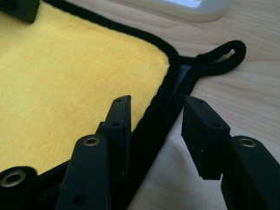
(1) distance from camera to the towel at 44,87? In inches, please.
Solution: Roughly 5.5 in from the viewpoint.
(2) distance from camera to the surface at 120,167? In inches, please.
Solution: Roughly 2.9 in from the viewpoint.
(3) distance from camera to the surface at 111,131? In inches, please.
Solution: Roughly 2.8 in from the viewpoint.
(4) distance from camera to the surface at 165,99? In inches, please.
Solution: Roughly 5.2 in from the viewpoint.
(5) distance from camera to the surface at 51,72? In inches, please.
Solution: Roughly 5.9 in from the viewpoint.
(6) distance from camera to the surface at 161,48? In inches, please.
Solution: Roughly 6.1 in from the viewpoint.
